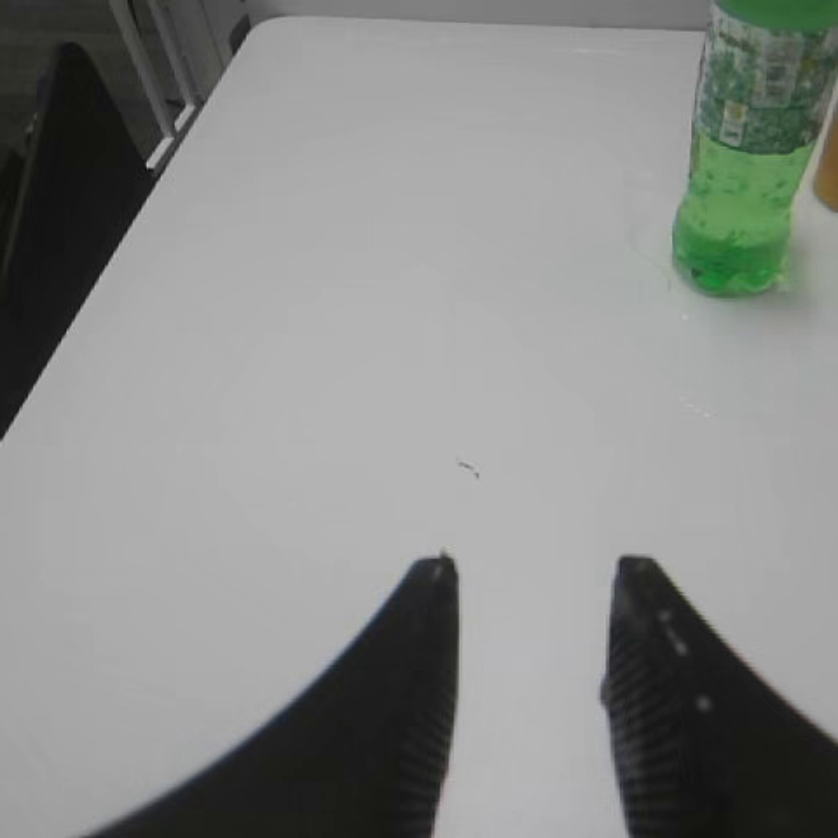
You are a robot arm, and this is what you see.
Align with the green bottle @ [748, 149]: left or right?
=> Right, no doubt.
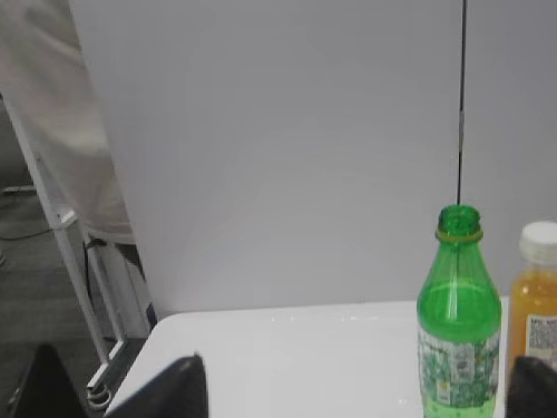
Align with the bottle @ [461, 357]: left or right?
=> Right, no doubt.
